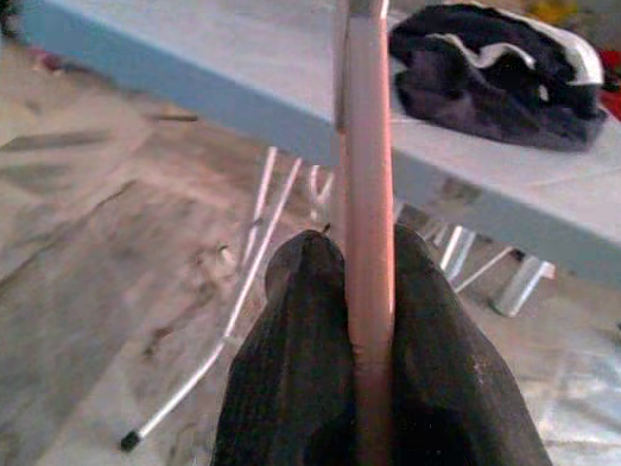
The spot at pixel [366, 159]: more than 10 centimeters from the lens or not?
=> No
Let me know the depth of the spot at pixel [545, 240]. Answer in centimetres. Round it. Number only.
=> 36
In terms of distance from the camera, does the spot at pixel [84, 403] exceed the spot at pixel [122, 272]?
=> No
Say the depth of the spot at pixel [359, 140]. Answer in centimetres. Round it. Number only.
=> 7
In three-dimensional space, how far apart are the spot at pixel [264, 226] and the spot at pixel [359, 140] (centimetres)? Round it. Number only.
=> 78
